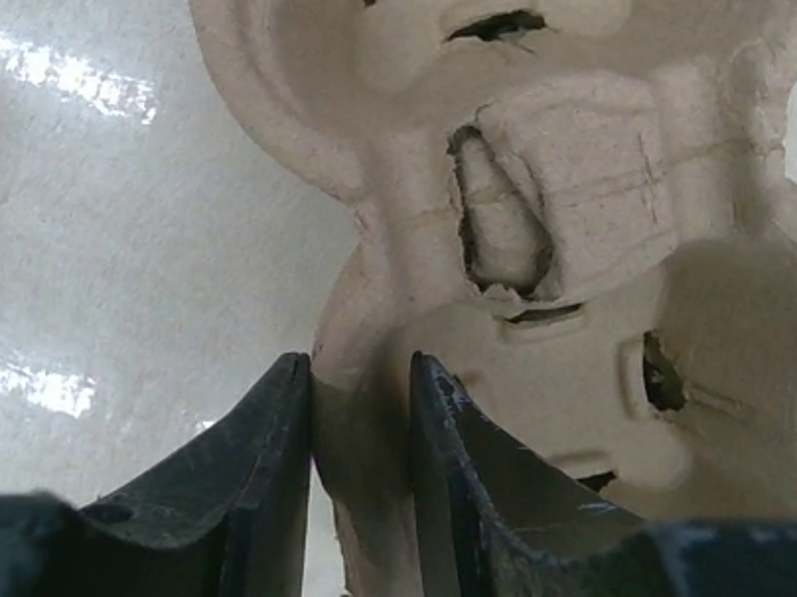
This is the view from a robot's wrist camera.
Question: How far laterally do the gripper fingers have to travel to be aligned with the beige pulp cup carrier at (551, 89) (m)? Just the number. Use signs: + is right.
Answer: 0.030

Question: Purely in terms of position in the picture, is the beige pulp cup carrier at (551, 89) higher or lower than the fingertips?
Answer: higher

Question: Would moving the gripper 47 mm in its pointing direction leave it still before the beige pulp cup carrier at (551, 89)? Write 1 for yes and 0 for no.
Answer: 0

